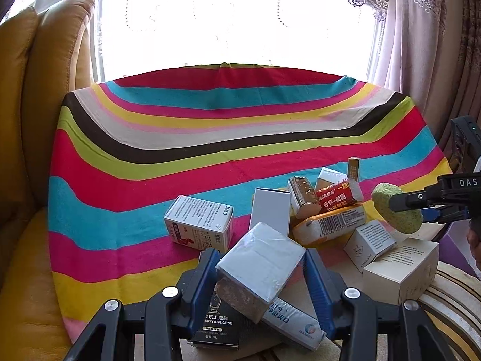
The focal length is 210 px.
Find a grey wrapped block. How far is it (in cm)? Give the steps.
Position in the image: (260, 268)
Edges: (229, 250), (283, 288)
Apparent size = √((283 − 229)² + (288 − 250)²) = 66 px
Physical size ≈ 3.2 cm
Distance = focal length × physical size / apparent size = 210 × 3.2 / 66 = 10.2 cm
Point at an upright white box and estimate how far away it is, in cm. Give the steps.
Position in the image: (270, 210)
Edges: (251, 208), (289, 214)
Apparent size = √((289 − 251)² + (214 − 208)²) = 38 px
Physical size ≈ 3.5 cm
Distance = focal length × physical size / apparent size = 210 × 3.5 / 38 = 19.3 cm
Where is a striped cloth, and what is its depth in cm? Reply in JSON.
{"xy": [209, 152], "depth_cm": 38.6}
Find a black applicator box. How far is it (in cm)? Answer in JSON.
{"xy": [217, 326], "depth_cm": 12.8}
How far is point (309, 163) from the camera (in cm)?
38.3
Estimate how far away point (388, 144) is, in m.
0.503
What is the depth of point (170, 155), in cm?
36.6
